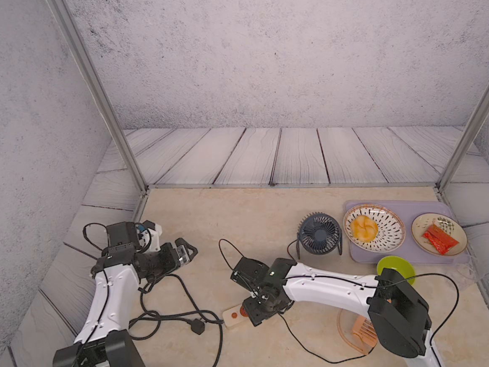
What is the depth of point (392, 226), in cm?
108.8
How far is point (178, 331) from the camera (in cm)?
87.8
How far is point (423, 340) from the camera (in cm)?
54.7
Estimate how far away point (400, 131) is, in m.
1.09
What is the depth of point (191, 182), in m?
1.27
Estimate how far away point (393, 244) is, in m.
1.03
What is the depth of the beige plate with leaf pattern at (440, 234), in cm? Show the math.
Physical span ~ 17.3 cm
Edges: (412, 234), (467, 234)
Span in pixels = 467 - 412 = 55 px
Focal length ~ 320 px
Distance from the camera = focal length * physical span / span in pixels = 320 * 17.3 / 55 = 100.7 cm
